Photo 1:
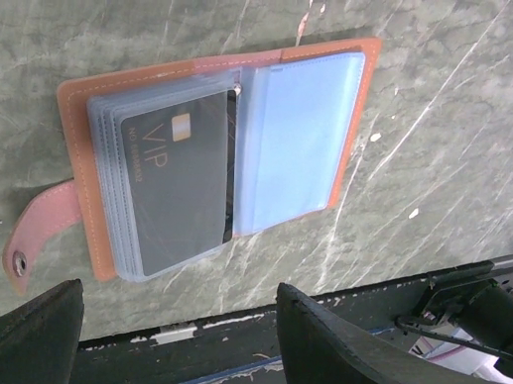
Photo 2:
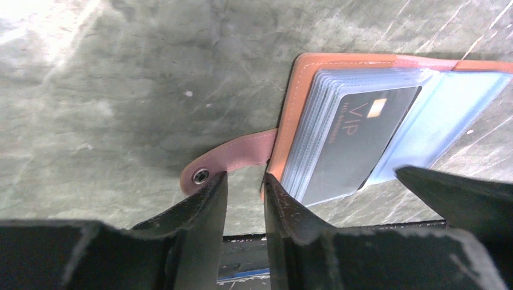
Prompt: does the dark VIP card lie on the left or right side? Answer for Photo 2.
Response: Right.

